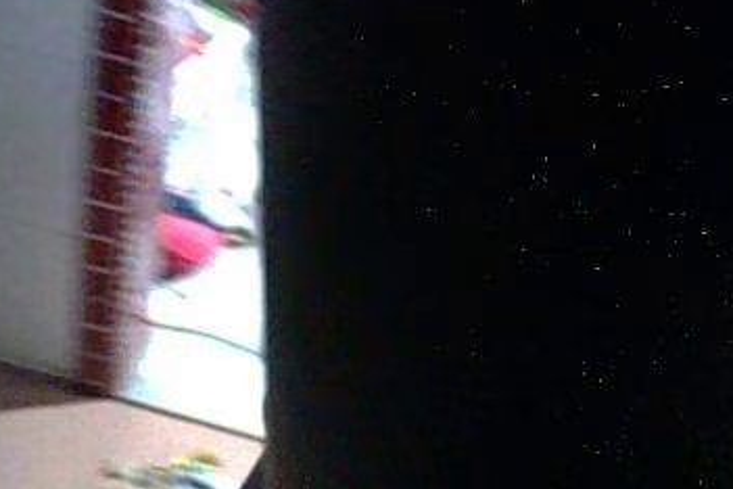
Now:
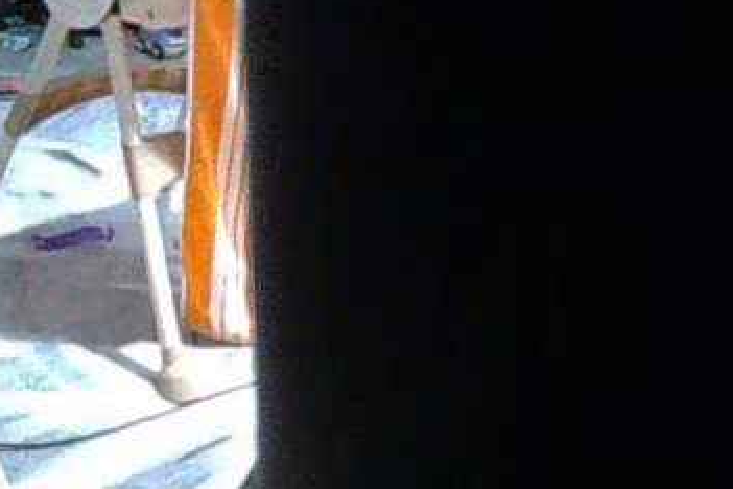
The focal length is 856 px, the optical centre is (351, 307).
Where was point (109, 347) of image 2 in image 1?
hidden
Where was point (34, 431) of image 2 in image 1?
hidden
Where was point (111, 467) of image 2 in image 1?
hidden
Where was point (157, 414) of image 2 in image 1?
hidden
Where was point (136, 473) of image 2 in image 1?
hidden
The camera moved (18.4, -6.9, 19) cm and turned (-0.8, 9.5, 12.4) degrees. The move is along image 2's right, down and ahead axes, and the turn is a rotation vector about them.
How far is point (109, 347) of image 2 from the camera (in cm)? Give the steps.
In image 1: hidden, so can't triangulate
Depth by eye ≈ 143.2 cm
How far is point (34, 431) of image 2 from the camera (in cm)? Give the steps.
In image 1: hidden, so can't triangulate
Depth by eye ≈ 123.8 cm
